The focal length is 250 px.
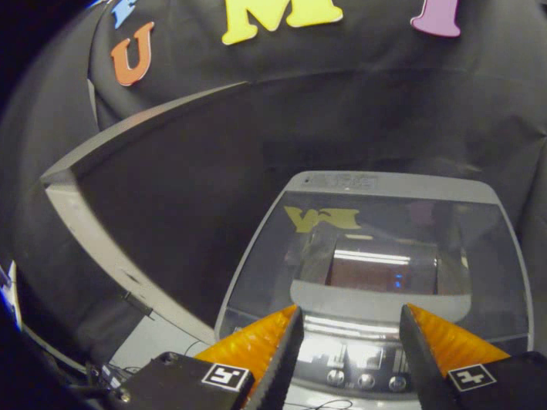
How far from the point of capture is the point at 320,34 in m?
0.482

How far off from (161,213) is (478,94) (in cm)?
73.4

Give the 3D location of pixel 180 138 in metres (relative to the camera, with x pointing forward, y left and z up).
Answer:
(0.274, 0.117, 0.088)

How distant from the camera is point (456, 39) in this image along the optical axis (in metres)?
0.350

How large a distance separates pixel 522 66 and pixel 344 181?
24.38 inches

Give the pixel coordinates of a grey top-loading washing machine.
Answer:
(388, 183)

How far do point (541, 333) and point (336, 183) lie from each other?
78.7cm

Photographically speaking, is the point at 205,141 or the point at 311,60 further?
the point at 311,60

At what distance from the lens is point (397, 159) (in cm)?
65.1

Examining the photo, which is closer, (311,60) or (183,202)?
(183,202)

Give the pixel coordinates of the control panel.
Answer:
(357,371)

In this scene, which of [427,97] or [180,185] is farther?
[427,97]

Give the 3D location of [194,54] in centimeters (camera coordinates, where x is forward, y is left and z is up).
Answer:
(63.6, 31.9, 54.8)

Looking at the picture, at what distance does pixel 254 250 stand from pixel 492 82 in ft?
2.322

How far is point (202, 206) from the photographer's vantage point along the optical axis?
12.75 inches

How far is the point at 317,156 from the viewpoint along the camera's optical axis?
2.448ft

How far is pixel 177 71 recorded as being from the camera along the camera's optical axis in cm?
70.1

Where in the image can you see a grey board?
(95, 240)

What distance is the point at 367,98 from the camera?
56.6 centimetres

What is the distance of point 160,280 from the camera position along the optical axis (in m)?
0.255
